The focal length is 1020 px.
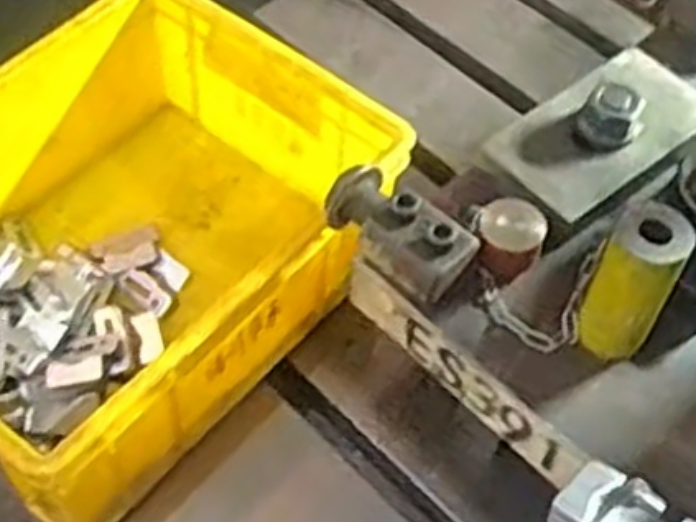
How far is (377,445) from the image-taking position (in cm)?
69.8

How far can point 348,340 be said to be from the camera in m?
0.75

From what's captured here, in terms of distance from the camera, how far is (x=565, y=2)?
3.273ft

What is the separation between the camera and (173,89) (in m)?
0.84

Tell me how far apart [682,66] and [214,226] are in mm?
367

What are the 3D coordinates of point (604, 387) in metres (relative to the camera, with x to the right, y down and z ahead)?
(0.147, 0.073, 0.583)

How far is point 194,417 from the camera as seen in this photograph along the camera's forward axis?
2.220 ft

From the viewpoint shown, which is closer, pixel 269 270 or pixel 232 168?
pixel 269 270

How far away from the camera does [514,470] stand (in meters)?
0.68

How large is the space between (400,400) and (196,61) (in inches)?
12.35

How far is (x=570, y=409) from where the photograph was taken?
57.6cm

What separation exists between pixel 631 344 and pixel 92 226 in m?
0.42

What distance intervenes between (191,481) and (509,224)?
27.0 cm

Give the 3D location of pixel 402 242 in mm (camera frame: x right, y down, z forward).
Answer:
(31, -10, 597)

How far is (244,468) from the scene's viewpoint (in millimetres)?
683

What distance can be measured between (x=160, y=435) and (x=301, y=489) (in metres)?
0.10

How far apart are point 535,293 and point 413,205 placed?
0.314 feet

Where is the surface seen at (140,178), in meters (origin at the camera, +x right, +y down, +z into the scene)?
(-0.166, -0.065, 0.814)

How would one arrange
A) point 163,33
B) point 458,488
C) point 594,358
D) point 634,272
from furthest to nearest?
1. point 163,33
2. point 458,488
3. point 594,358
4. point 634,272

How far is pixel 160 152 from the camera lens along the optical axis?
0.83 metres

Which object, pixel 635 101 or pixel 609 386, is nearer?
pixel 609 386

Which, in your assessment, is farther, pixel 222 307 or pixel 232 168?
pixel 232 168

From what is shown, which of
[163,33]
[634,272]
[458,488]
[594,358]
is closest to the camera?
[634,272]
